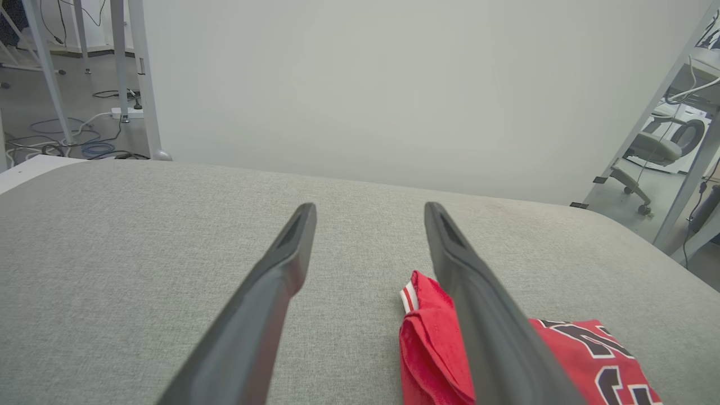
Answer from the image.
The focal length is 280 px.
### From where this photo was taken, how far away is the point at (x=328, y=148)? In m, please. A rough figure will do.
Approximately 0.69 meters.

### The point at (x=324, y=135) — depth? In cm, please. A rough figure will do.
Approximately 67 centimeters.

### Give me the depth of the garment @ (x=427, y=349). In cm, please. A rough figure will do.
Approximately 18 centimeters.

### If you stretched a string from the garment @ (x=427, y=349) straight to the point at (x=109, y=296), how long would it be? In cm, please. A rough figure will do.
Approximately 25 centimeters.

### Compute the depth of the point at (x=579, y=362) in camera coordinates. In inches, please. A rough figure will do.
Approximately 8 inches.

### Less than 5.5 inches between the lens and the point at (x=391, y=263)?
No.

